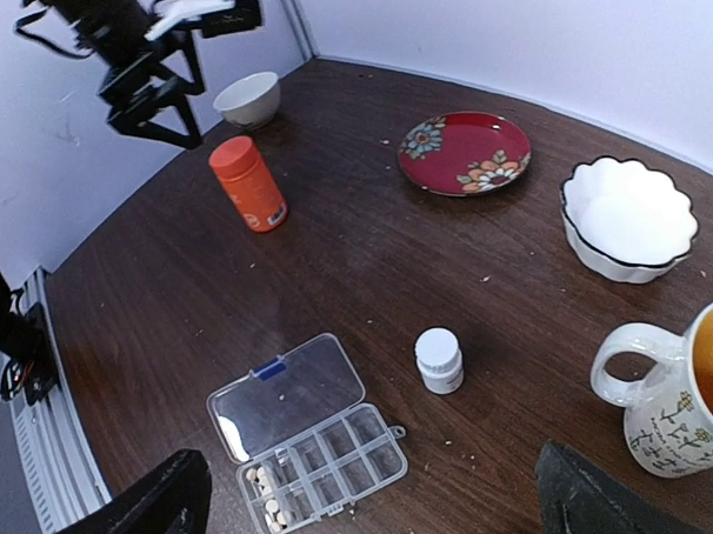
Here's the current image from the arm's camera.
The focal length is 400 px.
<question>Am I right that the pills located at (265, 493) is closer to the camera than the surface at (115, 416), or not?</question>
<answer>yes</answer>
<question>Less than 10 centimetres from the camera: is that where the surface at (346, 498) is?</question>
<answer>no</answer>
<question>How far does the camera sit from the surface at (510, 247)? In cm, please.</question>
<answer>36.6 centimetres</answer>
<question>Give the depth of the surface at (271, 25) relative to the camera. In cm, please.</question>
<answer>72.6 centimetres</answer>
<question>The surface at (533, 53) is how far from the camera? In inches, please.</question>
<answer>18.2 inches</answer>
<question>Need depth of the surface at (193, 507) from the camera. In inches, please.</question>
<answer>3.4 inches</answer>
